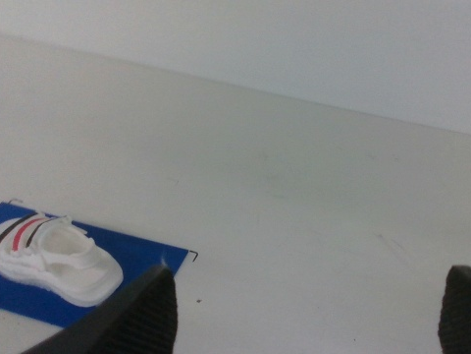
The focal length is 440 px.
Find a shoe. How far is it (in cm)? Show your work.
Pixel: (58, 261)
Endpoints: (45, 288), (71, 221)
Apparent size = √((71 − 45)² + (288 − 221)²) = 72 px
True size ≈ 5.7 cm
Depth = focal length × true size / apparent size = 440 × 5.7 / 72 = 34.8 cm
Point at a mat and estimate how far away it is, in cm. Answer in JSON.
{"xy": [141, 250], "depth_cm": 40.9}
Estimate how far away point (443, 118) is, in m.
0.600
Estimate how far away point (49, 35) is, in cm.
67.7
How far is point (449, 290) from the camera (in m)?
0.114
